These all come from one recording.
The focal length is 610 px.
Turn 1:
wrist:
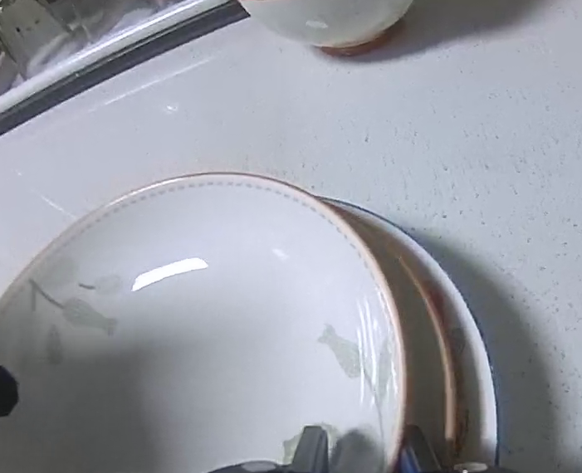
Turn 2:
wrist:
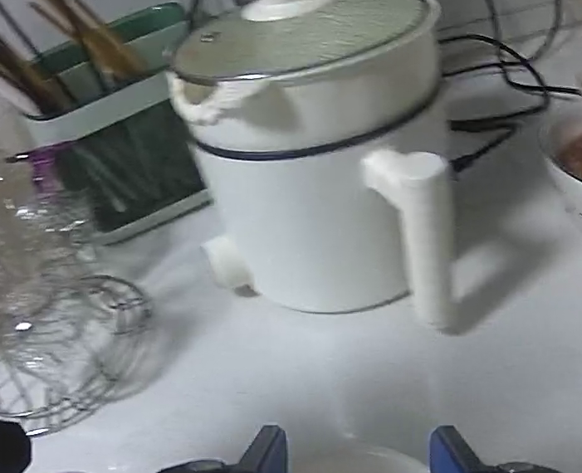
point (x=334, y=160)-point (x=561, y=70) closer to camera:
Point (x=334, y=160)
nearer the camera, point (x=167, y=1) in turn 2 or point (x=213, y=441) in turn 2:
Point (x=213, y=441) in turn 2
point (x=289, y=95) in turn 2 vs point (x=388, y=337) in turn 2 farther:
Point (x=388, y=337) in turn 2
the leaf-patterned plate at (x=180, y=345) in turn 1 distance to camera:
21.1 cm
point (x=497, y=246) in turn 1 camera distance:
23.2 cm
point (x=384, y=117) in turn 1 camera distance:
29.9 cm
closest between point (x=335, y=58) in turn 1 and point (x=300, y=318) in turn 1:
Point (x=300, y=318) in turn 1
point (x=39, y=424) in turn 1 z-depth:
19.9 cm
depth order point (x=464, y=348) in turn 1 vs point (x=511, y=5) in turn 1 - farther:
Point (x=511, y=5) in turn 1
